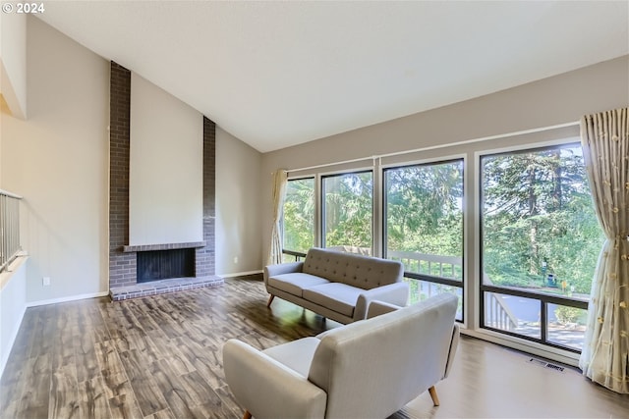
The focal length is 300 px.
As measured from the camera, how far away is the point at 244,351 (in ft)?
5.64

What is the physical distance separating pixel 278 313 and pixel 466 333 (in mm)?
2308

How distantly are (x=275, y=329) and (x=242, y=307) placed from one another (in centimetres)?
96

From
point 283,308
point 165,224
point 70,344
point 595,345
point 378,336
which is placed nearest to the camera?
point 378,336

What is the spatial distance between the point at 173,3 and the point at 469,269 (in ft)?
14.5

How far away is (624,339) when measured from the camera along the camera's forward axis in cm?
236

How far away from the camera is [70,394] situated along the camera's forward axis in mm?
2260

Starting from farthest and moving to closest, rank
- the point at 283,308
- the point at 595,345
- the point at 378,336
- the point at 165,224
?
1. the point at 165,224
2. the point at 283,308
3. the point at 595,345
4. the point at 378,336

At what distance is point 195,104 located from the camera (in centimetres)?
550

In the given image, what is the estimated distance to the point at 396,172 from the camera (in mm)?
4262

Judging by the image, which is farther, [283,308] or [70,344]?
[283,308]

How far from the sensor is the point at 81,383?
2412mm

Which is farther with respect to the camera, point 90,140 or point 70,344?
point 90,140

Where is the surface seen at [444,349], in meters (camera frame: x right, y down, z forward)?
(0.89, 0.96, 2.06)

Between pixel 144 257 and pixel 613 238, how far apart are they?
6.16m

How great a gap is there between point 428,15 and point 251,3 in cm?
171

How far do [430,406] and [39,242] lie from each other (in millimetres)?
5392

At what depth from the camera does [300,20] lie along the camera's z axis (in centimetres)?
302

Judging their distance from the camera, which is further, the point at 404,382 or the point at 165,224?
the point at 165,224

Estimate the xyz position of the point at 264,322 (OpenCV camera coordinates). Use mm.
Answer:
(-617, 1405, 3750)

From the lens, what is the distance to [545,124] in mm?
2871

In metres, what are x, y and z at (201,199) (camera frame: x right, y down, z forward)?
(-2.17, -0.19, 5.82)

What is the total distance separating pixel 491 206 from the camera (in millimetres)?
3322
